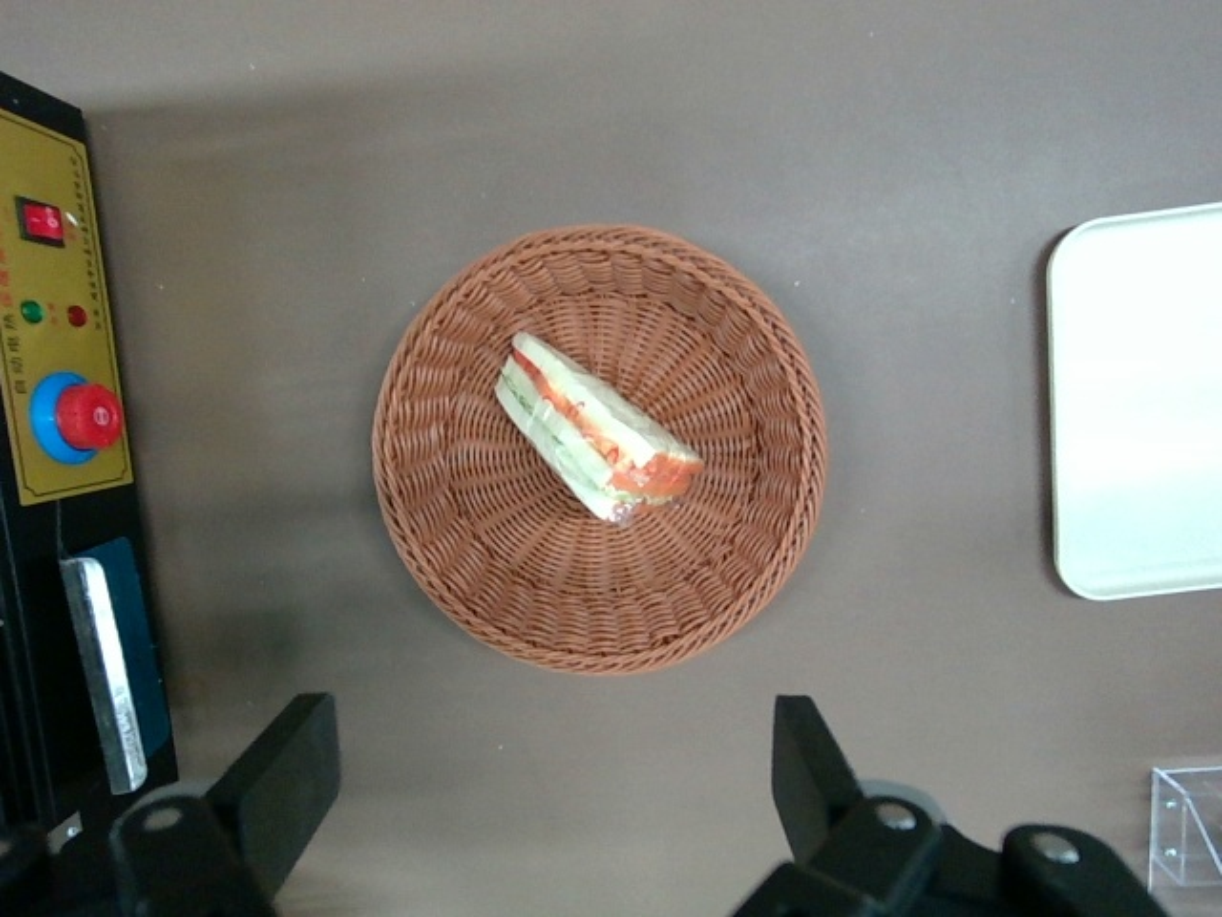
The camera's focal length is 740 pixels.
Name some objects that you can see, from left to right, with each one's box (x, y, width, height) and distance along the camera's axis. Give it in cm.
1. black yellow control box: [0, 75, 176, 760], 46.0 cm
2. brown wicker basket: [372, 225, 455, 449], 52.8 cm
3. wrapped sandwich: [495, 332, 208, 191], 41.3 cm
4. white tray: [1048, 204, 174, 396], 50.1 cm

